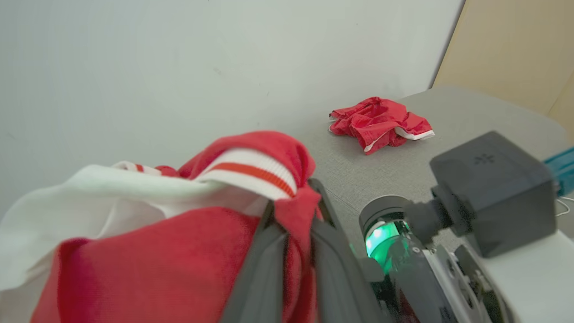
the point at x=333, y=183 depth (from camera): 53.8 centimeters
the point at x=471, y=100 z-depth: 91.2 centimeters
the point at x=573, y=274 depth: 8.0 centimeters
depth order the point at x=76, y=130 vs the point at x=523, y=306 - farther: the point at x=76, y=130
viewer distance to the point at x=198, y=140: 75.8 centimeters
